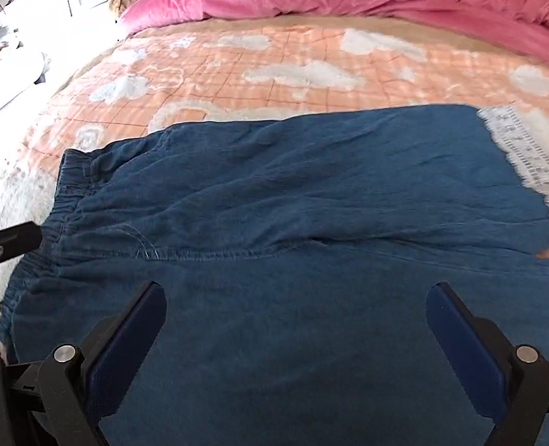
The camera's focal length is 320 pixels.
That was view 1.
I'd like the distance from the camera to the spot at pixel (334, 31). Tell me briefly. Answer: Roughly 0.487 m.
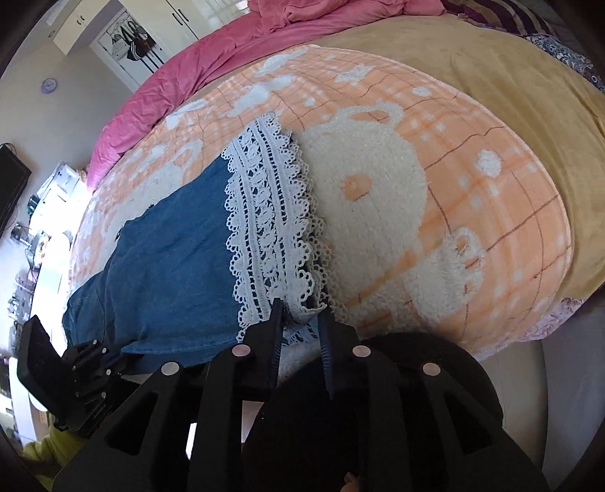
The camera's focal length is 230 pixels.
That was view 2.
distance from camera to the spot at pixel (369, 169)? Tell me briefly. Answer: The spot at pixel (369, 169) sits about 0.167 m away.
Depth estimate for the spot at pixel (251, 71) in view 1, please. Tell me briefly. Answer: Roughly 0.448 m.
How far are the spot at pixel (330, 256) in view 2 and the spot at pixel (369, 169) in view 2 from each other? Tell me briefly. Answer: It's about 0.076 m.
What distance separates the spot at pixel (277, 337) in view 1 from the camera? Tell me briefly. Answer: Depth: 0.174 m.
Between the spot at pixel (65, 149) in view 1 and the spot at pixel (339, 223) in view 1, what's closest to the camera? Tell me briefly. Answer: The spot at pixel (339, 223) in view 1.
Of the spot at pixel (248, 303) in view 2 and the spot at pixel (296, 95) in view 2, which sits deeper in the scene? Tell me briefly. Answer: That's the spot at pixel (296, 95) in view 2.
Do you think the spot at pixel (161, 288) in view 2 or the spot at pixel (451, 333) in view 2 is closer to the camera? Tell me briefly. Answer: The spot at pixel (451, 333) in view 2 is the nearer one.
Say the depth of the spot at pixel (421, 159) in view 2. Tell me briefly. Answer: It's roughly 0.156 m from the lens.
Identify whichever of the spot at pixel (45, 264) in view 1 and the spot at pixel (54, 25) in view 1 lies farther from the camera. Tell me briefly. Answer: The farther one is the spot at pixel (54, 25) in view 1.
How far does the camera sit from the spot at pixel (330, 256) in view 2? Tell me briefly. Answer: About 0.151 m from the camera.
